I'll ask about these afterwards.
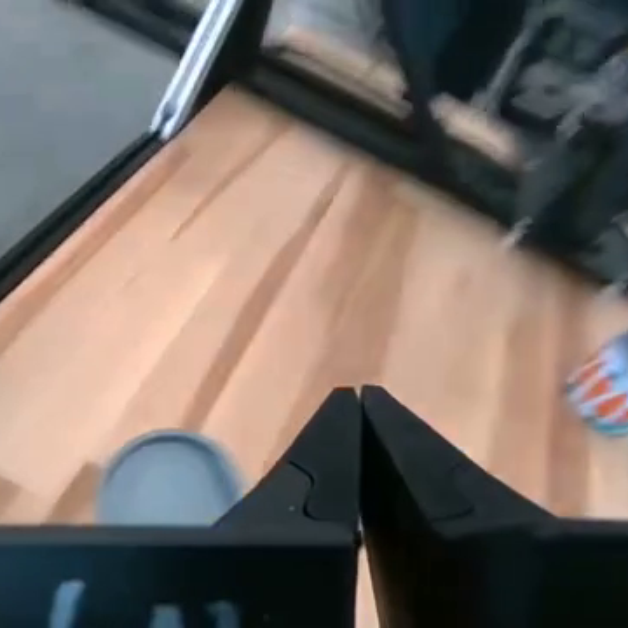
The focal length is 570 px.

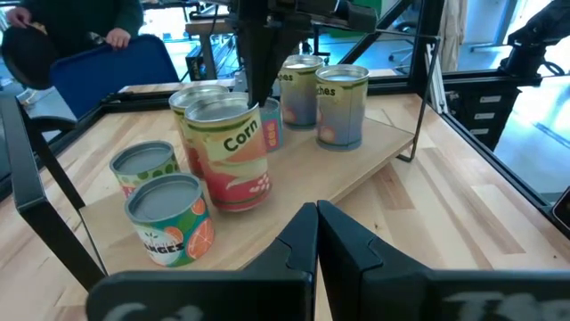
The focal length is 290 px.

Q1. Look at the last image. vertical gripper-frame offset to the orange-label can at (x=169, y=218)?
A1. 63 mm down in the tool frame.

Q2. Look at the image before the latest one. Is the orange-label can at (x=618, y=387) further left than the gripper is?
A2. no

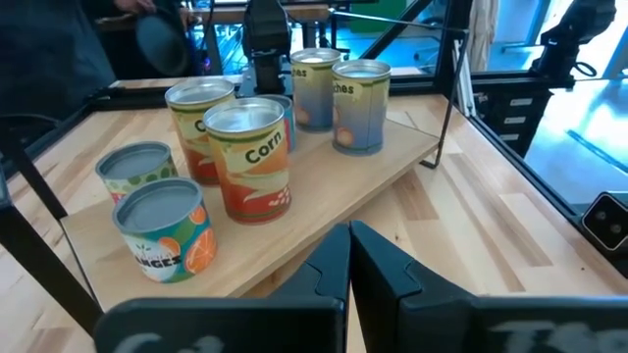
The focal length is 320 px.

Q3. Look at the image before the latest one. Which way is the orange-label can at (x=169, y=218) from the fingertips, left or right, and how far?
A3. 104 mm to the left, approximately.

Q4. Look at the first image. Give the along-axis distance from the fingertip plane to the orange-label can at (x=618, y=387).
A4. Roughly 266 mm ahead of the tips.

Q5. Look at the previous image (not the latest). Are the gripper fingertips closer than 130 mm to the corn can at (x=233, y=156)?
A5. no

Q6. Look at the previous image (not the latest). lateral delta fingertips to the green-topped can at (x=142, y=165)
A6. 161 mm to the left.

